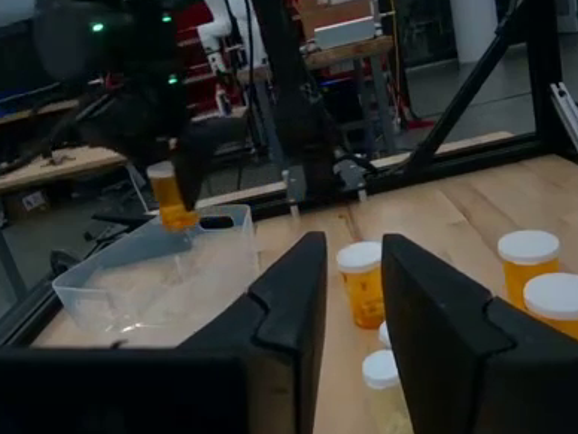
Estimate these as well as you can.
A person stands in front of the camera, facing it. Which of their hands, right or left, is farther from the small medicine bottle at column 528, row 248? right
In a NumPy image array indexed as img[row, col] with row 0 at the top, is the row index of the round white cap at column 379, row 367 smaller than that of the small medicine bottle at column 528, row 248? no
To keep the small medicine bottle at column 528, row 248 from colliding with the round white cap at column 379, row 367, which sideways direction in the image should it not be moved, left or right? left
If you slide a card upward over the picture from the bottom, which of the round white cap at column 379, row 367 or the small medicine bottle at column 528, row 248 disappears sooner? the round white cap
